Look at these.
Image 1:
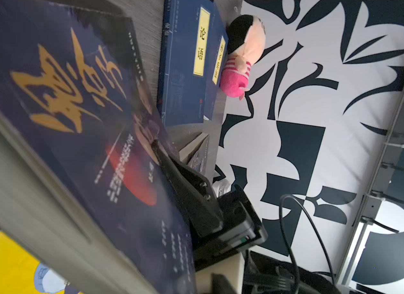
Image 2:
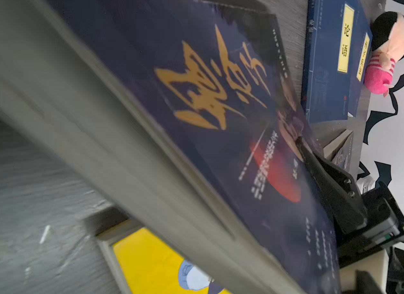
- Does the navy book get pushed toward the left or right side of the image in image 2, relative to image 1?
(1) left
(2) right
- (2) right
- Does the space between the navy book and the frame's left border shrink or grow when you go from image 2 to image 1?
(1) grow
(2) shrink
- (2) shrink
